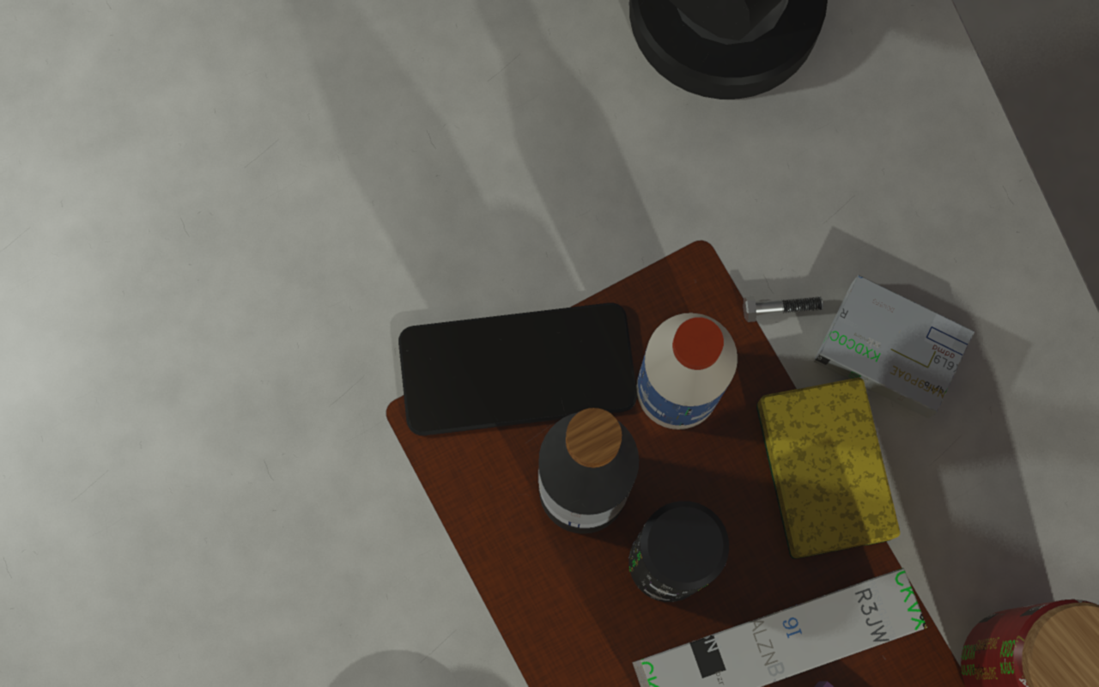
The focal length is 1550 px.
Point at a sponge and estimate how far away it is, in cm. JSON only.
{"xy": [827, 468], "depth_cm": 103.7}
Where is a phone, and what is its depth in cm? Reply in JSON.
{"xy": [516, 368], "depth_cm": 107.0}
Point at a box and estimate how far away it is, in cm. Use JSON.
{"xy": [894, 346], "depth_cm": 105.7}
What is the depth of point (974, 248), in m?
1.099
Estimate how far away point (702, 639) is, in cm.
95.3
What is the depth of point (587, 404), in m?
1.065
